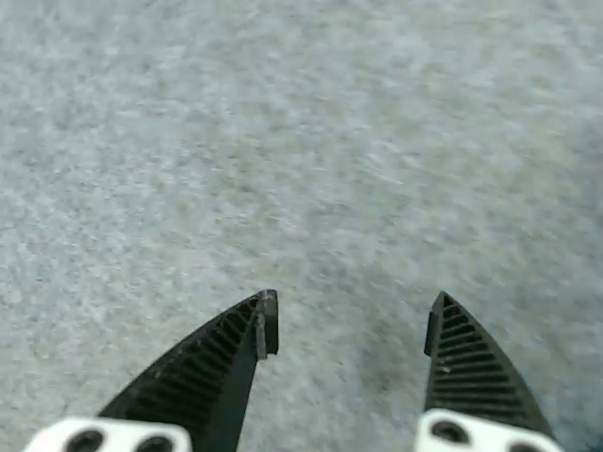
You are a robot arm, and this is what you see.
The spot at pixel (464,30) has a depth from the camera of 152 mm.
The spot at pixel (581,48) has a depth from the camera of 149 mm.
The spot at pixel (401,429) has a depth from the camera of 168 mm.
